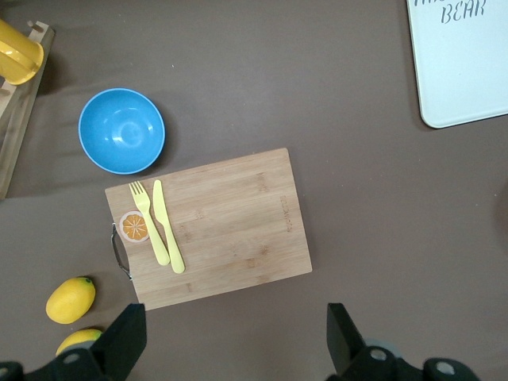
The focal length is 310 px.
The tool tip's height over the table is 40.8 centimeters.
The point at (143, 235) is 1.8 centimeters above the table.
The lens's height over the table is 56.2 centimeters.
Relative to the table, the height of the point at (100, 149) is 3.7 centimeters.
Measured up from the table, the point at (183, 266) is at 1.7 centimeters.
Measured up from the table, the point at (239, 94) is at 0.0 centimeters.
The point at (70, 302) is 5.1 centimeters above the table.
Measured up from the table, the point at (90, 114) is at 4.8 centimeters.
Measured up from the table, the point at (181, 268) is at 1.7 centimeters.
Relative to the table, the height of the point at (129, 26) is 0.0 centimeters.
